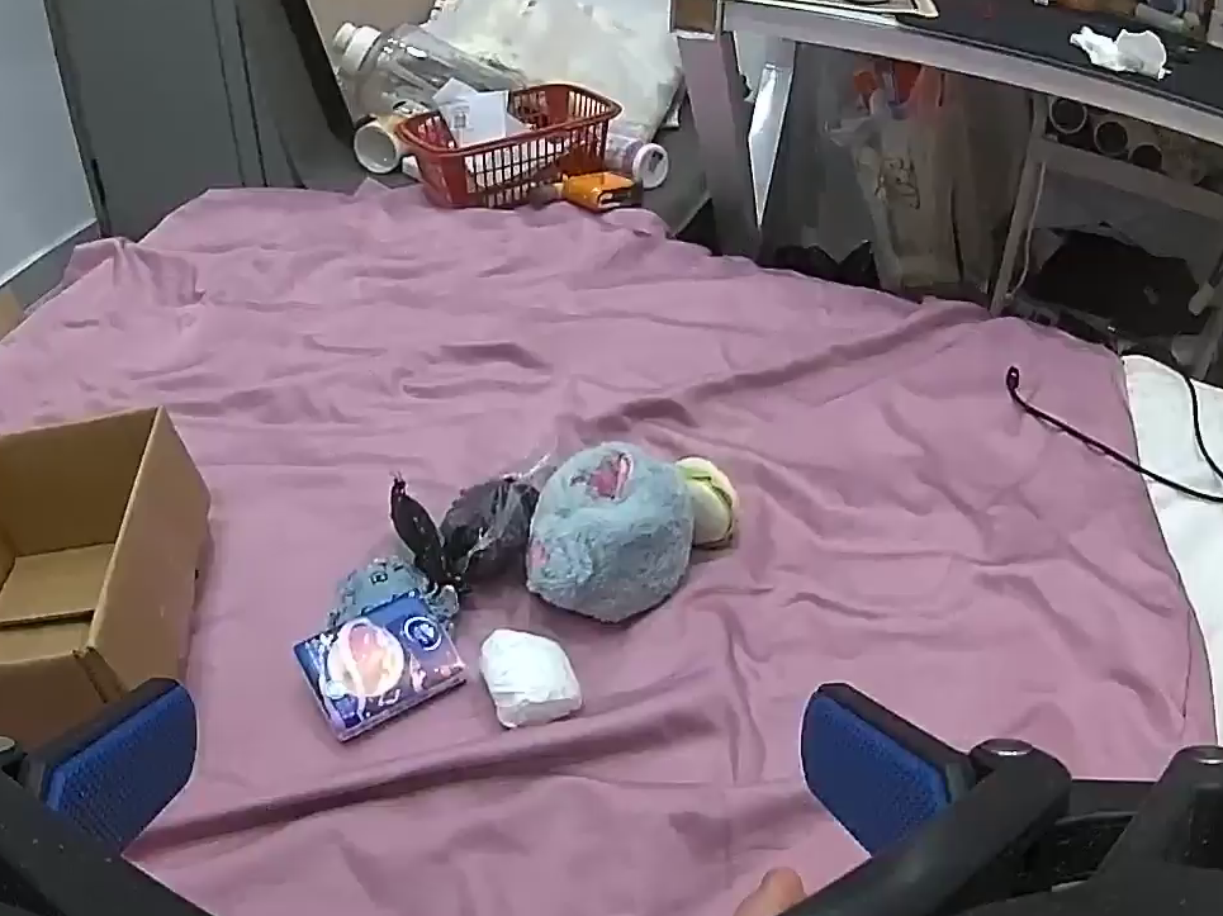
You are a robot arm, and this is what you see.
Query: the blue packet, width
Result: approximately 5.1 cm
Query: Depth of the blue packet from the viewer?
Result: approximately 45.7 cm
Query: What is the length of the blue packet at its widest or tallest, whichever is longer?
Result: approximately 7.3 cm
